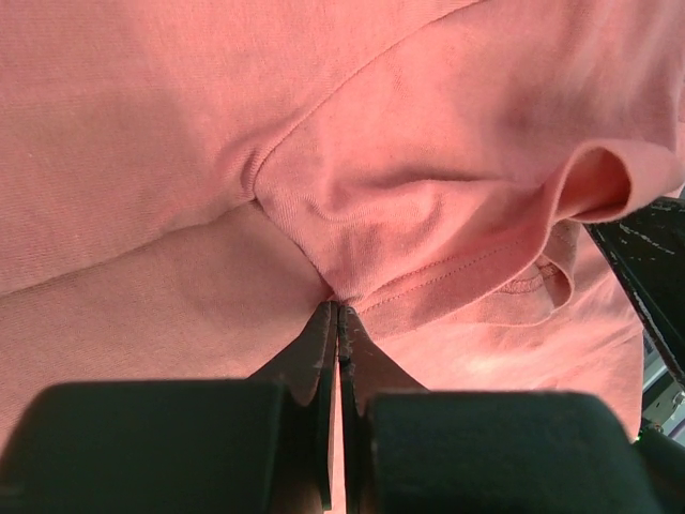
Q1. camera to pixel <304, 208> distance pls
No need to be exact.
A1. 12 cm

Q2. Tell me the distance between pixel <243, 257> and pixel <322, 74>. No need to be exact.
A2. 6 cm

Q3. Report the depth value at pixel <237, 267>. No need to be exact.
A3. 13 cm

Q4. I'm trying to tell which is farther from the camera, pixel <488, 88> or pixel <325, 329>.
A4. Pixel <488, 88>

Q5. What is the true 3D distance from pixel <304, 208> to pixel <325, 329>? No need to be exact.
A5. 4 cm

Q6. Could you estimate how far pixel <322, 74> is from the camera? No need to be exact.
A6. 11 cm

